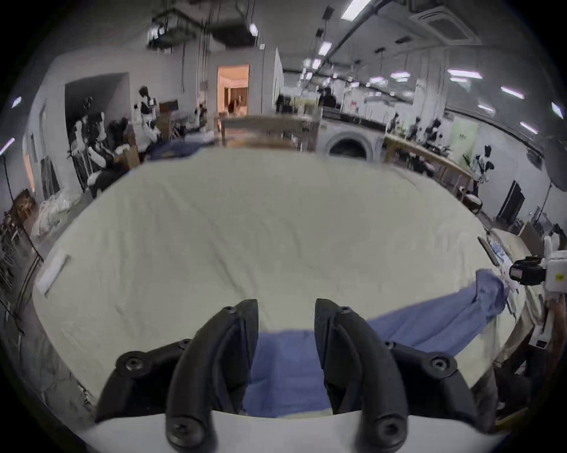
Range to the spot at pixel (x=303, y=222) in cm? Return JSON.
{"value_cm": 37.7}
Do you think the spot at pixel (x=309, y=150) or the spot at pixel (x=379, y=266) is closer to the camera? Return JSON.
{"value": "spot at pixel (x=379, y=266)"}
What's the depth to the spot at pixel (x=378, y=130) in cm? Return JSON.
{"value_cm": 111.0}
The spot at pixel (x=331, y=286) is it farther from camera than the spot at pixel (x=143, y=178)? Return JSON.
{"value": false}
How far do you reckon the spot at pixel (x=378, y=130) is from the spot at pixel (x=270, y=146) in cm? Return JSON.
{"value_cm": 100.8}
